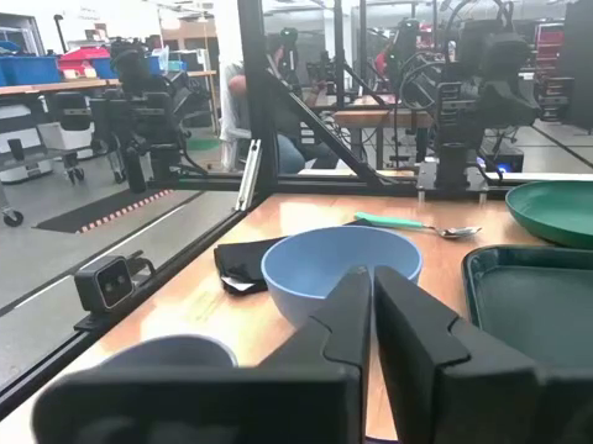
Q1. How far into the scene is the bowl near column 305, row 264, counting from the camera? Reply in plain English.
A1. Looking through the camera, the bowl near column 305, row 264 is about 42.9 centimetres away.

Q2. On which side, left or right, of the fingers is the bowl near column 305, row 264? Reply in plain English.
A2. Relative to the gripper, the bowl near column 305, row 264 is on the left.

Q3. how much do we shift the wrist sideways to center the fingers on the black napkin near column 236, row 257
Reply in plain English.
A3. The side offset from the fingertips to the black napkin works out to 13.9 centimetres left.

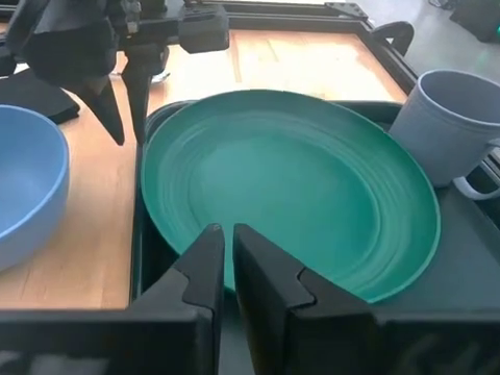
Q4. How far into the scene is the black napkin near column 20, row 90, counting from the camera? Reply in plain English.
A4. Looking through the camera, the black napkin is about 39.9 centimetres away.

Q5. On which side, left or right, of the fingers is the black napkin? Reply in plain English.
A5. Relative to the gripper, the black napkin is on the left.

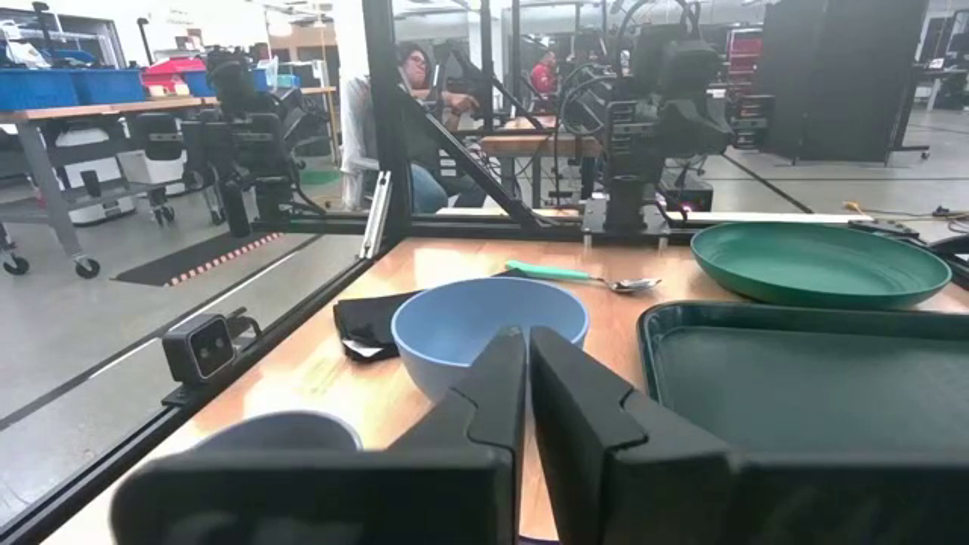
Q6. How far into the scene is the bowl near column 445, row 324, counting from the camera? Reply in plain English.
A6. Looking through the camera, the bowl near column 445, row 324 is about 42.8 centimetres away.

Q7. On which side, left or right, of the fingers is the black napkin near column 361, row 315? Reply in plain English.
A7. Relative to the gripper, the black napkin is on the left.

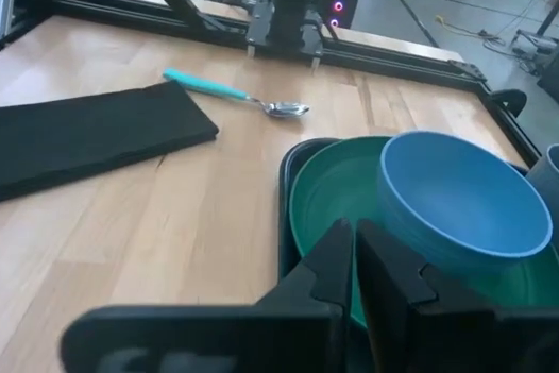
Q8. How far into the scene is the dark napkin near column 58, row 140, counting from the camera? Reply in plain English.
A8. Looking through the camera, the dark napkin is about 32.3 centimetres away.

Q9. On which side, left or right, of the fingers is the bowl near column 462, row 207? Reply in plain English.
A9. Relative to the gripper, the bowl is on the right.

